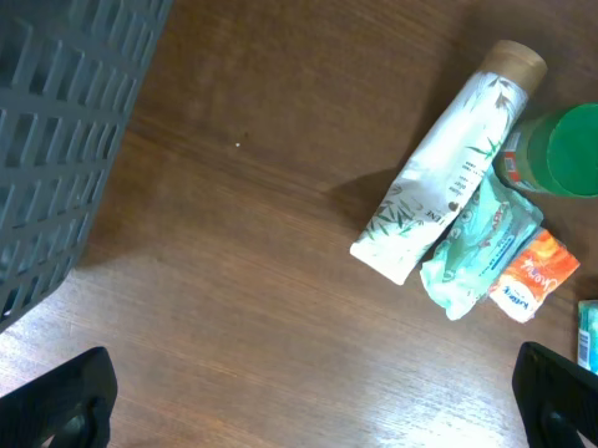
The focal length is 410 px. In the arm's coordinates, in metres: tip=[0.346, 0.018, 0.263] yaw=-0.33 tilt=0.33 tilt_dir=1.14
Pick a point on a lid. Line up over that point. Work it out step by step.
Lid: pixel (592, 151)
Where the gripper would land: (305, 224)
Error right in the image ≈ 0.199 m
Error up in the image ≈ 0.063 m
Image right, in the arm's axes = (cos(yaw), sin(yaw)) = (cos(-0.33), sin(-0.33)) = (0.946, -0.324)
Image up, in the arm's axes = (-sin(yaw), cos(yaw)) = (0.324, 0.946)
Move = error right * image right + error up * image up = 0.199 * (0.946, -0.324) + 0.063 * (0.324, 0.946) = (0.209, -0.005) m
Target = tip + move = (0.346, 0.018) + (0.209, -0.005) = (0.555, 0.013) m
Distance to move = sqrt(0.209^2 + (-0.005)^2) = 0.209 m
Lined up to begin with (within 0.02 m)? 0.209 >= 0.02, so no
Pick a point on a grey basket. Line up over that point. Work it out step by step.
Grey basket: pixel (33, 66)
Where the gripper would land: (305, 224)
Error right in the image ≈ -0.119 m
Error up in the image ≈ 0.090 m
Image right, in the arm's axes = (cos(yaw), sin(yaw)) = (cos(-0.33), sin(-0.33)) = (0.946, -0.324)
Image up, in the arm's axes = (-sin(yaw), cos(yaw)) = (0.324, 0.946)
Move = error right * image right + error up * image up = -0.119 * (0.946, -0.324) + 0.090 * (0.324, 0.946) = (-0.083, 0.124) m
Target = tip + move = (0.346, 0.018) + (-0.083, 0.124) = (0.263, 0.142) m
Distance to move = sqrt((-0.083)^2 + 0.124^2) = 0.149 m
Lined up to begin with (within 0.02 m)? 0.149 >= 0.02, so no
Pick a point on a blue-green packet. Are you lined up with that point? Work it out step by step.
Blue-green packet: pixel (497, 222)
Where the gripper would land: (305, 224)
Error right in the image ≈ 0.156 m
Error up in the image ≈ 0.008 m
Image right, in the arm's axes = (cos(yaw), sin(yaw)) = (cos(-0.33), sin(-0.33)) = (0.946, -0.324)
Image up, in the arm's axes = (-sin(yaw), cos(yaw)) = (0.324, 0.946)
Move = error right * image right + error up * image up = 0.156 * (0.946, -0.324) + 0.008 * (0.324, 0.946) = (0.150, -0.043) m
Target = tip + move = (0.346, 0.018) + (0.150, -0.043) = (0.496, -0.025) m
Distance to move = sqrt(0.150^2 + (-0.043)^2) = 0.156 m
Lined up (within 0.02 m)? 0.156 >= 0.02, so no
